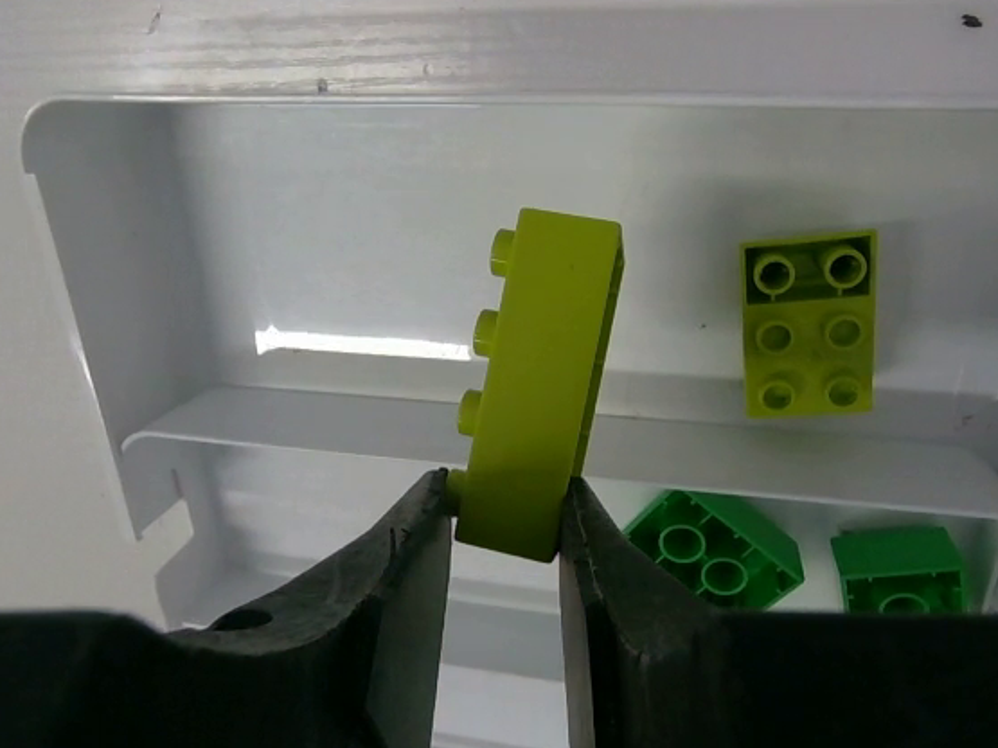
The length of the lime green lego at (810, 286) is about 0.044 metres.
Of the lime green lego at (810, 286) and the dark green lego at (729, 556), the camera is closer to the lime green lego.
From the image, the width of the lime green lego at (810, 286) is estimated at 0.030 metres.
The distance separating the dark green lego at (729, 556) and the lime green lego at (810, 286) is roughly 0.079 metres.
